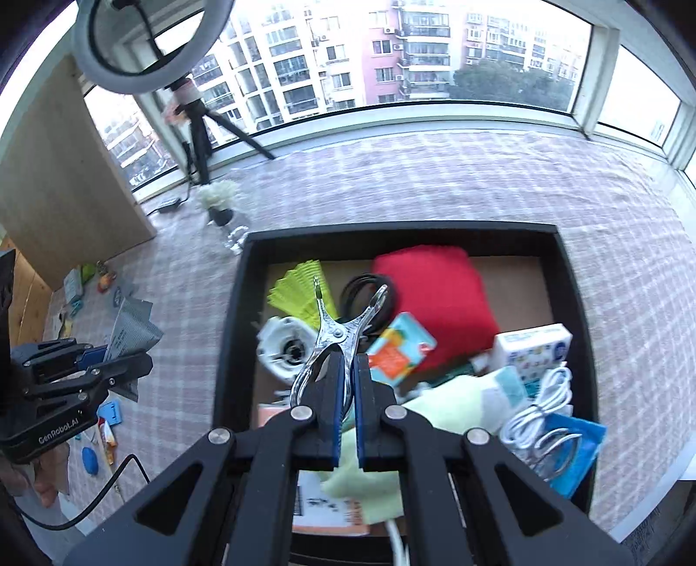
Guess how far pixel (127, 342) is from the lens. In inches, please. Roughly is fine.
5 inches
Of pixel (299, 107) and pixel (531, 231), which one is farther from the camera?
Pixel (299, 107)
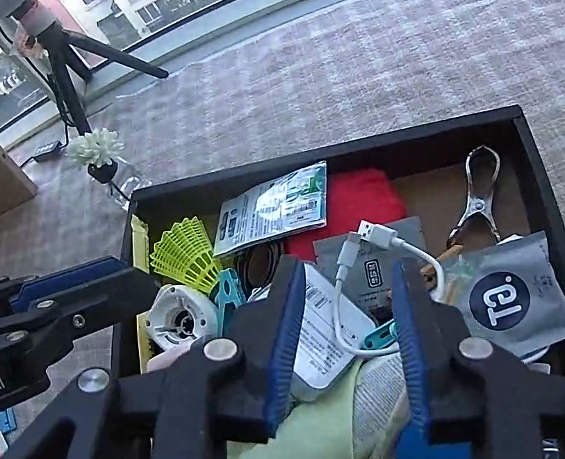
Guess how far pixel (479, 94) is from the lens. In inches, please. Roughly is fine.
14 inches
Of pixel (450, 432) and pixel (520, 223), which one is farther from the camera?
Pixel (520, 223)
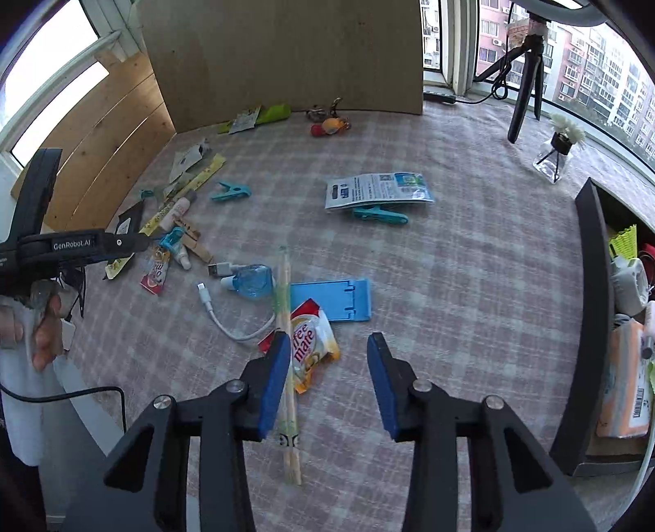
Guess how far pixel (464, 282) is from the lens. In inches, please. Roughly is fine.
8 inches
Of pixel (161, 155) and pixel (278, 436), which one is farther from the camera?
Pixel (161, 155)
